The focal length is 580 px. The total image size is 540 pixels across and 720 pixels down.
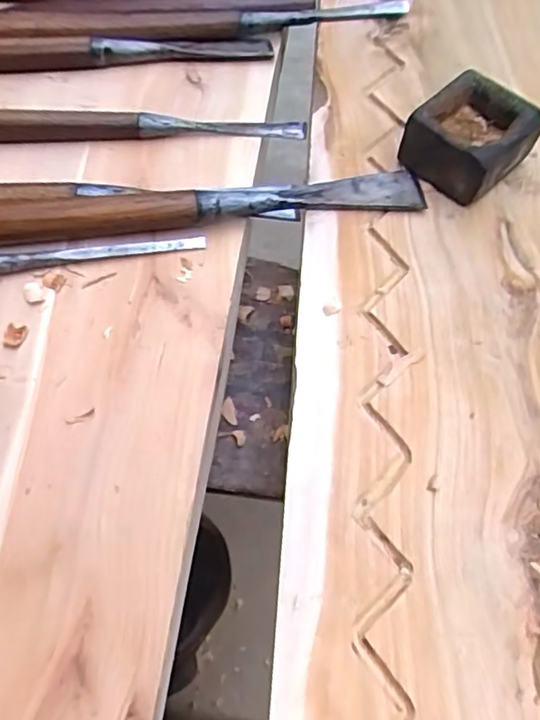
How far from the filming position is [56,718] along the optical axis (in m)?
0.186

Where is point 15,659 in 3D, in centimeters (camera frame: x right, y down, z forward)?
(-8.8, 10.4, 19.5)

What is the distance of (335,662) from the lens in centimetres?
19.1

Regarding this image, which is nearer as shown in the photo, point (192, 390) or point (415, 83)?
point (192, 390)

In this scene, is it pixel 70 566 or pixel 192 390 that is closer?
pixel 70 566

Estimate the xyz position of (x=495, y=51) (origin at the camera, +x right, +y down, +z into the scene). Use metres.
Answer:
(0.125, -0.171, 0.328)

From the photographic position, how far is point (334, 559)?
206mm

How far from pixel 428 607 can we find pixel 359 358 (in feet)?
0.322

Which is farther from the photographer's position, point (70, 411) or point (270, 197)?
point (270, 197)

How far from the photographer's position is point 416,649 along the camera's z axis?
19.4cm

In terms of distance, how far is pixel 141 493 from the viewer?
0.221m

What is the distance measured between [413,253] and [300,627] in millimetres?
167

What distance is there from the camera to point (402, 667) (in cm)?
19.1

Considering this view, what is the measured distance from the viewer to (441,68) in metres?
0.323

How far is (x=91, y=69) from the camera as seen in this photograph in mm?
331

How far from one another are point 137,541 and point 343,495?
79 mm

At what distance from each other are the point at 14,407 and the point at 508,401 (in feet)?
0.664

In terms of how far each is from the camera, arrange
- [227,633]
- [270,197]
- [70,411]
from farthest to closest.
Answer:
[227,633] > [270,197] > [70,411]

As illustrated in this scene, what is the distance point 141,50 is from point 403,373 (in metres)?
0.241

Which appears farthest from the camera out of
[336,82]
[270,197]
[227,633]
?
[227,633]

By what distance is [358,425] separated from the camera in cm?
23.0

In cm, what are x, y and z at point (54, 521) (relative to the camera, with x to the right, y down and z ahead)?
(-8.2, 6.2, 21.6)

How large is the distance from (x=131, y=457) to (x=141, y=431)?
11 millimetres
